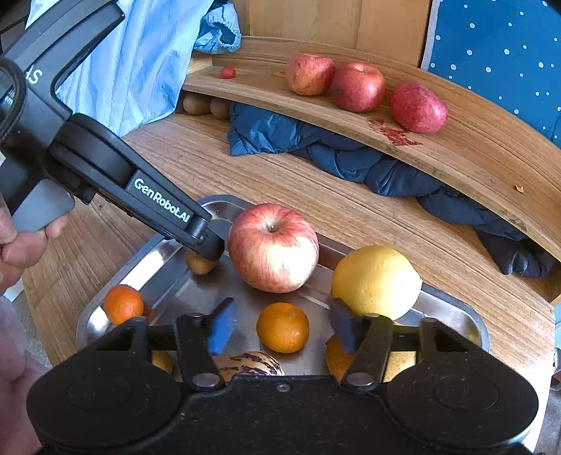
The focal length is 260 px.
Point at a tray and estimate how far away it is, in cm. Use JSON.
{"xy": [156, 271], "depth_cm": 21.1}
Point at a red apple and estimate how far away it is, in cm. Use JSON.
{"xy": [273, 247], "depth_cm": 16.7}
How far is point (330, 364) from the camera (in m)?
0.147
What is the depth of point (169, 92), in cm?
37.3
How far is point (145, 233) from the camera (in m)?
0.238
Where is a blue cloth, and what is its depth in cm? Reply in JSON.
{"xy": [127, 84], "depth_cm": 32.1}
